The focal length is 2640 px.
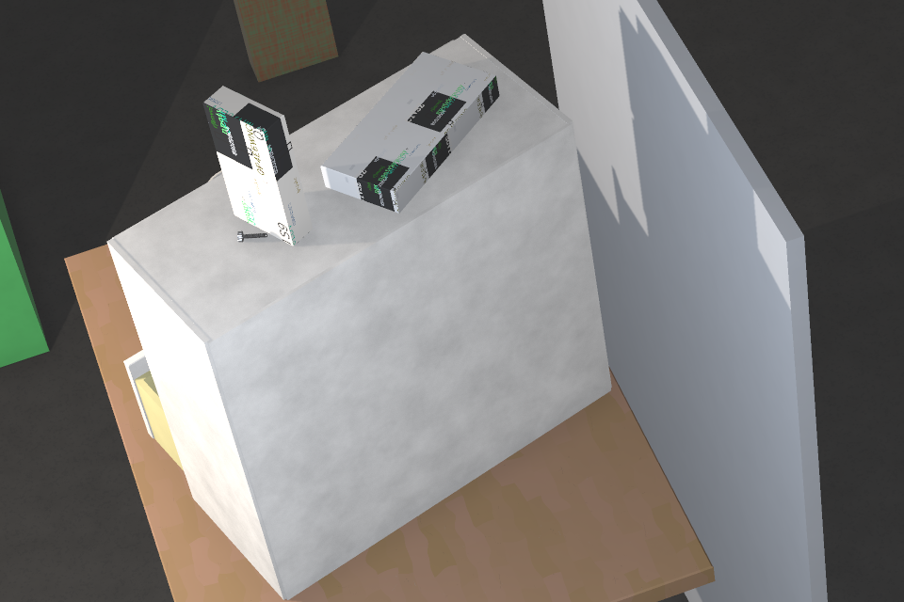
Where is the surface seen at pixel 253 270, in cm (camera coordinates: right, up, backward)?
(-21.4, 3.3, -285.2)

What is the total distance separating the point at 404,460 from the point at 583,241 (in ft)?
1.089

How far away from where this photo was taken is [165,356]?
2.969 metres

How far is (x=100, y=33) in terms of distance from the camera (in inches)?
200.99

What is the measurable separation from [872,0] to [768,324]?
82.06 inches

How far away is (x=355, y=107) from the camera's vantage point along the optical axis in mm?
3010

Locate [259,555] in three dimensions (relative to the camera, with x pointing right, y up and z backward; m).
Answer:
(-0.226, -0.299, -3.094)

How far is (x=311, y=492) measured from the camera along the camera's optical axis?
9.920ft

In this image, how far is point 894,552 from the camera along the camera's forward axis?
3.982 meters

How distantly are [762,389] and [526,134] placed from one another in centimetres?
40.8

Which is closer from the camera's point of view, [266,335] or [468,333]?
[266,335]

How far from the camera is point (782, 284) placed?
9.121ft

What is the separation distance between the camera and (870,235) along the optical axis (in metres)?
4.443

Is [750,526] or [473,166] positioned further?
[750,526]

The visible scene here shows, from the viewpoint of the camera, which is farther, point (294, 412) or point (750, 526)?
point (750, 526)

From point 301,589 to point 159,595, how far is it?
3.471 feet

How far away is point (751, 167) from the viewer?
9.144 ft

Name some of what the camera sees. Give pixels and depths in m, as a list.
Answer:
- box [258,165]: 2.800 m
